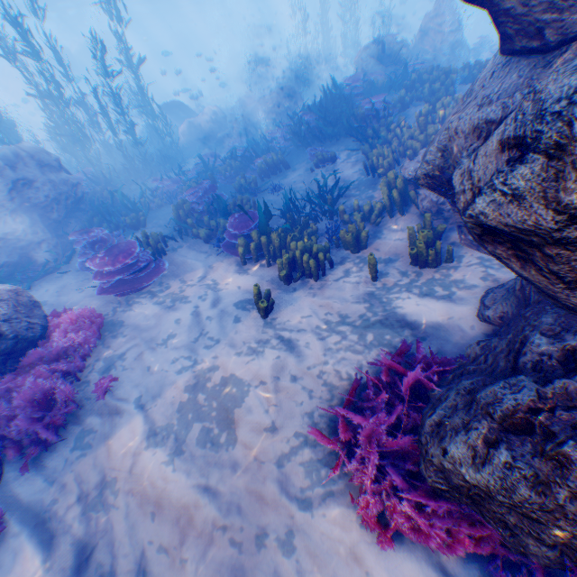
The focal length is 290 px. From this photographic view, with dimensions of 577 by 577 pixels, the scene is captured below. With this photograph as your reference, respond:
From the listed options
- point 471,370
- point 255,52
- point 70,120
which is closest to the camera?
point 471,370

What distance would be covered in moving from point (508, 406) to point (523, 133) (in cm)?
219

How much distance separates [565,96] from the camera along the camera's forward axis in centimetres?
205

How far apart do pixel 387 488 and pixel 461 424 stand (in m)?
0.98

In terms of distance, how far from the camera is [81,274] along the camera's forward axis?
307 inches

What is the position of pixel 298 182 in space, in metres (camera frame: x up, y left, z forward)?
(3.58, -0.35, 9.75)

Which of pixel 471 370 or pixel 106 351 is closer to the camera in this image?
pixel 471 370

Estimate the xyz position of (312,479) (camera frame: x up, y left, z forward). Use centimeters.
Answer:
(-221, -28, 334)

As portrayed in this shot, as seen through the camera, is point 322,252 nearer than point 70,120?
Yes

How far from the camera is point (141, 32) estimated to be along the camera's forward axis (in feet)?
198

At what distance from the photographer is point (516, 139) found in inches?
93.2

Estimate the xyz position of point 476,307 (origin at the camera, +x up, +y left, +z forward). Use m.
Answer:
(-0.29, -2.85, 4.37)

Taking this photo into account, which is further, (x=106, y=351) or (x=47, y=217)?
(x=47, y=217)

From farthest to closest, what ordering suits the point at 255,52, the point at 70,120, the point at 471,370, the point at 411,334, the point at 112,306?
the point at 255,52, the point at 70,120, the point at 112,306, the point at 411,334, the point at 471,370

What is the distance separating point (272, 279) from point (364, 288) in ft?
6.43

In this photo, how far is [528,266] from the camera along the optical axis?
2584 millimetres

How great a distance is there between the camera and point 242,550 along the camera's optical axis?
3.06 metres

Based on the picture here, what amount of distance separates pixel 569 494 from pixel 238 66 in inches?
2248

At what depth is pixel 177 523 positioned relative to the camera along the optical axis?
3314 mm

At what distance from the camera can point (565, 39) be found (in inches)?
116

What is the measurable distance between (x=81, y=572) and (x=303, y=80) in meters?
32.1

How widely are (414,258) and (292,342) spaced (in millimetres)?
2728

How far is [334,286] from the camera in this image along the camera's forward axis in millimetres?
5723
